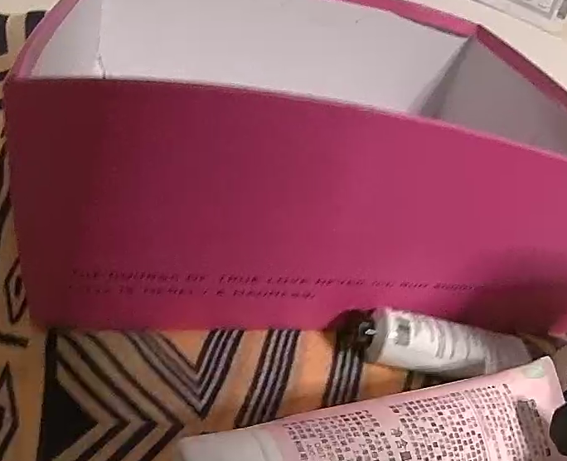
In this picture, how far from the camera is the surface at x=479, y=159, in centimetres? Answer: 17.2
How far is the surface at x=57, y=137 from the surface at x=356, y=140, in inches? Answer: 3.6
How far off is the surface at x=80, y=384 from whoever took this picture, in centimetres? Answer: 17.0
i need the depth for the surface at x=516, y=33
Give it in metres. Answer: 0.448
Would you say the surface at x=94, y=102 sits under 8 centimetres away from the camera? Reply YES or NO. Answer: NO.
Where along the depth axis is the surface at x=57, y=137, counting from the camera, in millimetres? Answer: 140
